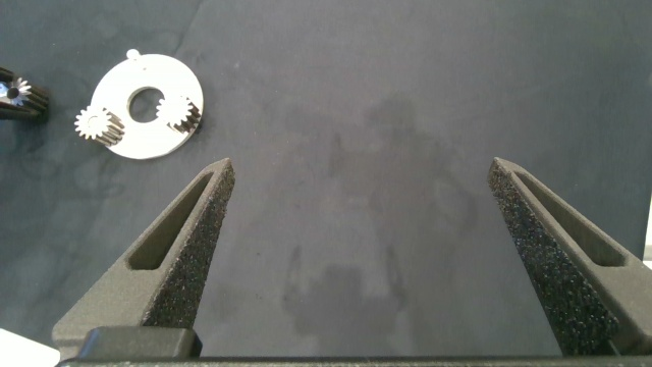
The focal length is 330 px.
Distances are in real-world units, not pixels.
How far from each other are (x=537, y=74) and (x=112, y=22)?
571mm

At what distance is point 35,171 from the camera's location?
1.326ft

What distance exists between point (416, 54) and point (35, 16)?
1.715 feet

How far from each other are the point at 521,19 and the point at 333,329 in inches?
18.19

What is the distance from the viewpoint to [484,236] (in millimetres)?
378

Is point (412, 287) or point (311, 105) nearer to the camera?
point (412, 287)

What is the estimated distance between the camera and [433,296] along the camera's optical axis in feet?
1.197

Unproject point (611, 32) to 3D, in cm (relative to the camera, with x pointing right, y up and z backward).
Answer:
(37.1, 20.0, -43.4)

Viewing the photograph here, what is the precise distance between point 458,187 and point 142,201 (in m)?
0.378

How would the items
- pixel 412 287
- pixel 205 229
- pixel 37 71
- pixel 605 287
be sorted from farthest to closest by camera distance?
pixel 37 71 > pixel 412 287 > pixel 205 229 > pixel 605 287

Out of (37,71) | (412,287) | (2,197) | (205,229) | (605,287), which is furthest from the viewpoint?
(37,71)

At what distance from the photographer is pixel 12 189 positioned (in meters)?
0.399

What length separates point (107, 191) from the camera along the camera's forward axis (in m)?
0.397

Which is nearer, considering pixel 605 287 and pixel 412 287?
pixel 605 287

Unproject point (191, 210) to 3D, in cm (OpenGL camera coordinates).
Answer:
(-4.1, -0.8, -9.8)

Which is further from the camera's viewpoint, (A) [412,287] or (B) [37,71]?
(B) [37,71]

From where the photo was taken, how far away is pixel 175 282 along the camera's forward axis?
0.080m

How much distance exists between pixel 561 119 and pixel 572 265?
1.349 ft

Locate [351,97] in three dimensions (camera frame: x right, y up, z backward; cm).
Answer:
(2.7, 11.0, -41.9)

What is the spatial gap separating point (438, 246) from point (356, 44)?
277mm

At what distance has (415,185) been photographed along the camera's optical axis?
1.288 ft

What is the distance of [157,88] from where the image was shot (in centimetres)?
42.0

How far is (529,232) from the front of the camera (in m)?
0.099
